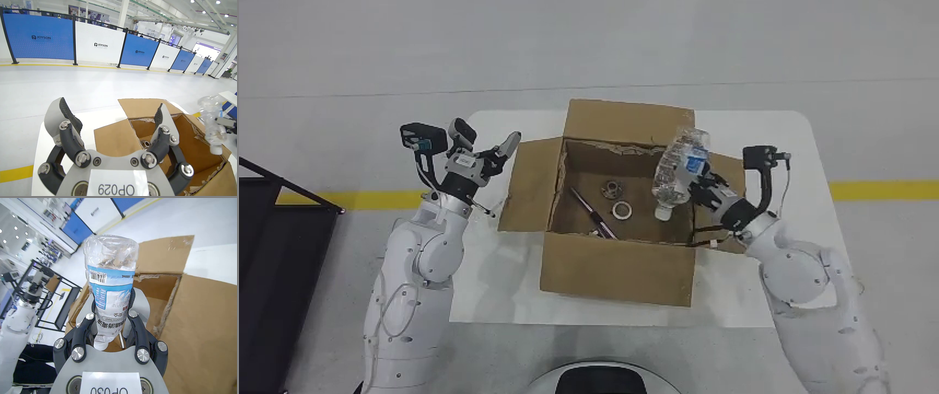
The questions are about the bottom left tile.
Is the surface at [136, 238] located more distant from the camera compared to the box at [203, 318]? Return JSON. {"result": true}
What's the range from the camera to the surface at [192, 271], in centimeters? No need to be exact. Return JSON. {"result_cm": 29}
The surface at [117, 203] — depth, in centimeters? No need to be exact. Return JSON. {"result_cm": 224}
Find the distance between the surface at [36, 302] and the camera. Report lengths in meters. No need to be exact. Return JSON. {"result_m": 0.36}
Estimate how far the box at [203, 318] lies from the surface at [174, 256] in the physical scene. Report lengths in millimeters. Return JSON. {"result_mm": 137}
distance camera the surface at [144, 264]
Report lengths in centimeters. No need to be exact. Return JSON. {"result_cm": 23}
